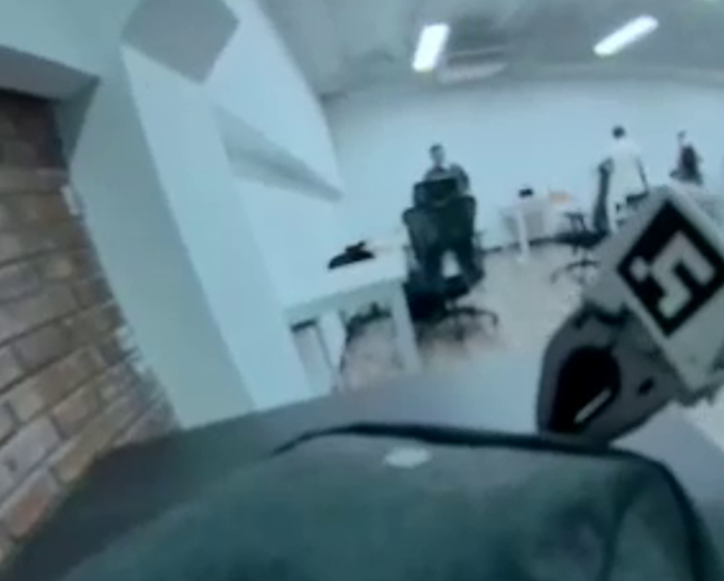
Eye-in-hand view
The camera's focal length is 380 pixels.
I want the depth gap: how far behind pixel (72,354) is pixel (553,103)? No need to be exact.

Approx. 437 centimetres

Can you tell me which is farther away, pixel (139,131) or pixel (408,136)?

Pixel (408,136)

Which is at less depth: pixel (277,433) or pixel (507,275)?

Pixel (277,433)

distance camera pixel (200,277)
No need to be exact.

Approx. 78 centimetres

